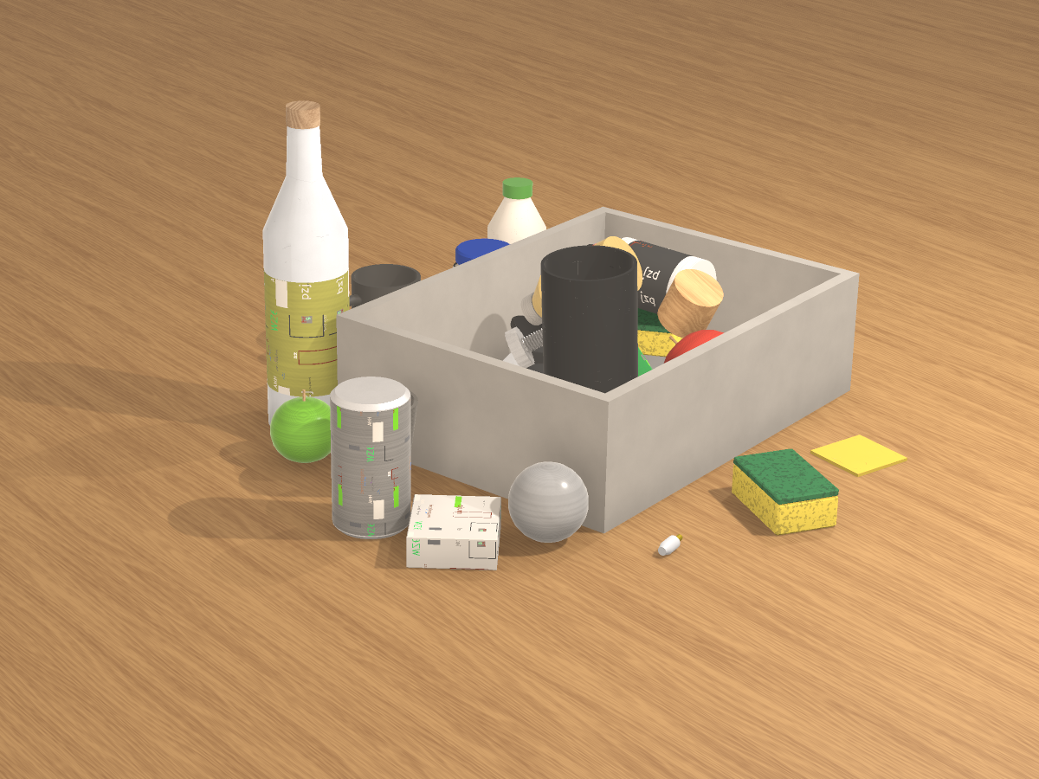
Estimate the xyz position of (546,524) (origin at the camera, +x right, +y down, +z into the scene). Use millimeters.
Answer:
(22, 110, 1861)

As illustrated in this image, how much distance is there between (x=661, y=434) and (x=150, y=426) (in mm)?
485

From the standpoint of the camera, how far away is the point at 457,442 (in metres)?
1.99

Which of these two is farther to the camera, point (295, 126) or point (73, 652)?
point (295, 126)

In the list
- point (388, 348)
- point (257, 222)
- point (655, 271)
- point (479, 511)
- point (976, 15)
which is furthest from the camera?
point (976, 15)

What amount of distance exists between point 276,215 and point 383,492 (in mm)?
297

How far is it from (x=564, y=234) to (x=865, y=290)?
38.4 centimetres

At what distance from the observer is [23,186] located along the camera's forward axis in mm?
2736

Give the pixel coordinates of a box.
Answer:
[454, 532]

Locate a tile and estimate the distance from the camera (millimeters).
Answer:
(858, 455), 2056 millimeters

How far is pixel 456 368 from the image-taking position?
196.1cm

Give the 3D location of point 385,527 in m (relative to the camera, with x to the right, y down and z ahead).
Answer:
(-0.111, 0.114, 1.890)

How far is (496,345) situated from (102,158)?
83.3 cm

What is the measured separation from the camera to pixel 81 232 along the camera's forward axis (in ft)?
8.49

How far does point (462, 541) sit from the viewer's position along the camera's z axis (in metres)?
1.84

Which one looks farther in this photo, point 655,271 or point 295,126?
point 655,271

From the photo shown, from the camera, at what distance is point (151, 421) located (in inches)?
83.04

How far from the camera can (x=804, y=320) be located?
209.4 centimetres

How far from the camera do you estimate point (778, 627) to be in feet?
5.80
